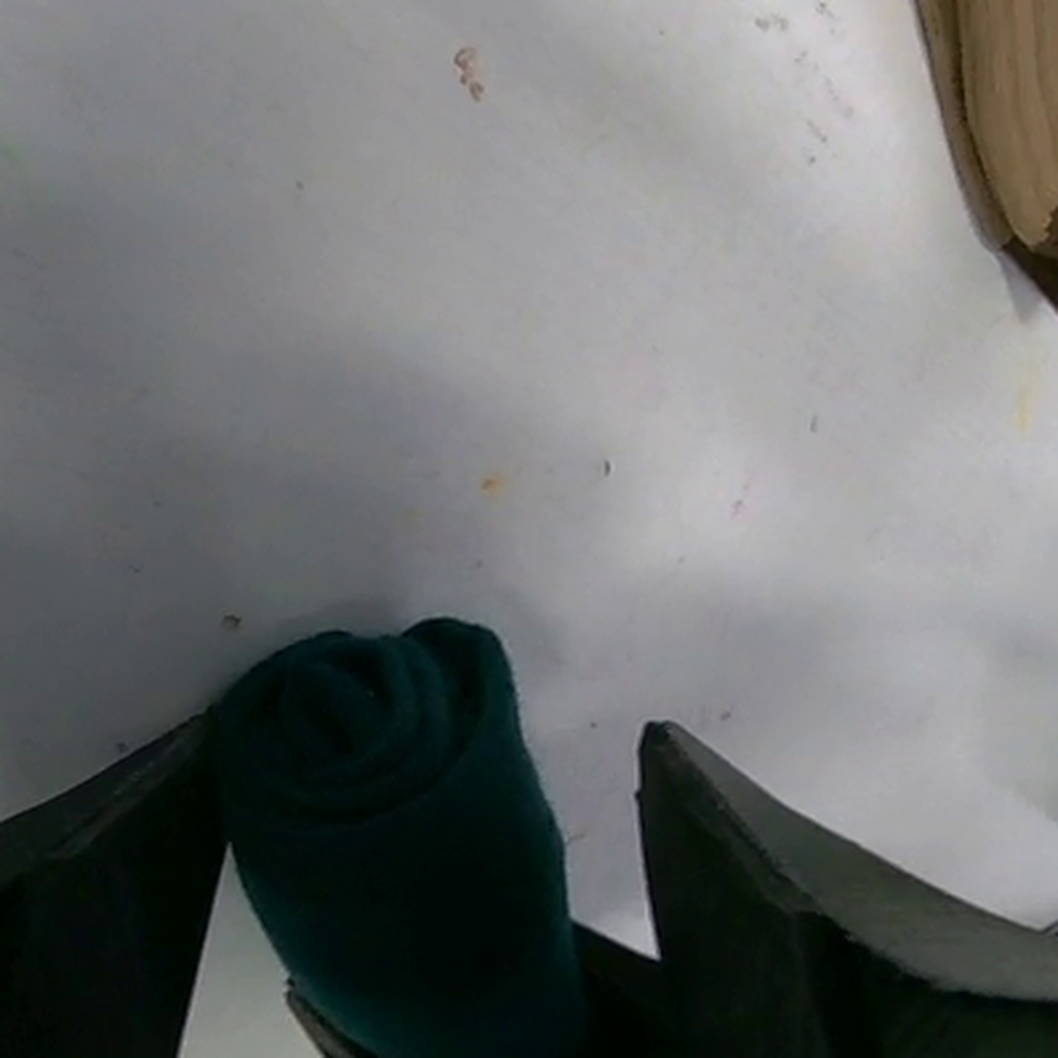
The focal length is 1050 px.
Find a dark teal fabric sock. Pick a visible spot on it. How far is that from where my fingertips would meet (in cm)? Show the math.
Where the fingertips would meet: pixel (428, 738), depth: about 14.9 cm
Dark teal fabric sock: pixel (382, 800), depth: about 13.5 cm
Ahead = object depth - fingertip depth = 13.5 - 14.9 = -1.4 cm
Right of the fingertips: about -0.5 cm
Down from the fingertips: about 0.6 cm
Distance = sqrt(ahead^2 + right^2 + down^2) = sqrt((-1.4)^2 + (-0.5)^2 + 0.6^2) = 1.6 cm
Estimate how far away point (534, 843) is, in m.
0.146
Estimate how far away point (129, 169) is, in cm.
10.7
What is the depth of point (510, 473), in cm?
15.7
